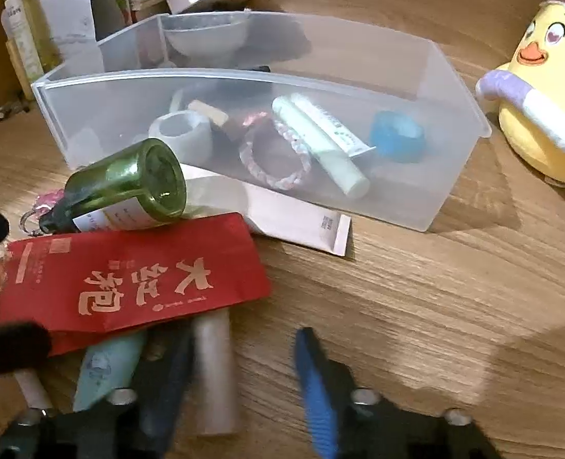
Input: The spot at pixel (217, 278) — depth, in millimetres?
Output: 122mm.
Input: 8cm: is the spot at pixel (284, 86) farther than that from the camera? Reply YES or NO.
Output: YES.
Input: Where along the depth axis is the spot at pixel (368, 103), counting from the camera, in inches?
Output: 4.8in.
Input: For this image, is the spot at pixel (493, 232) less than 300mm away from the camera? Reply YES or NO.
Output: YES.
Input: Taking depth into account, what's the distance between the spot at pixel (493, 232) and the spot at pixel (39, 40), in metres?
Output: 0.483m.
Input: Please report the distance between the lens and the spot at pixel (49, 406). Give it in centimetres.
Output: 9.0cm.
